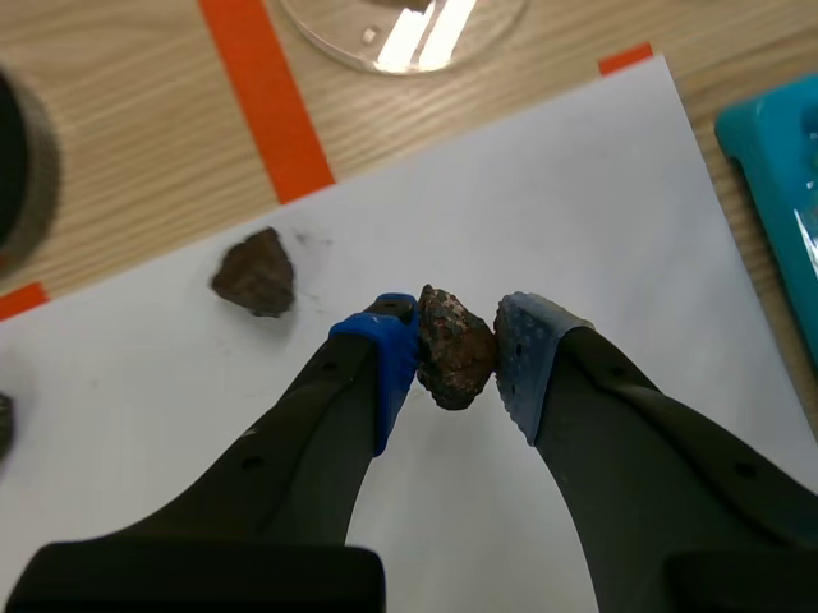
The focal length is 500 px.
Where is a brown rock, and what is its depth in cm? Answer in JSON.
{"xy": [451, 339], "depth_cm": 14.0}
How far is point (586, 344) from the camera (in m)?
0.11
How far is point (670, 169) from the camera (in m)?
0.17
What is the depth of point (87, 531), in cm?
16.2
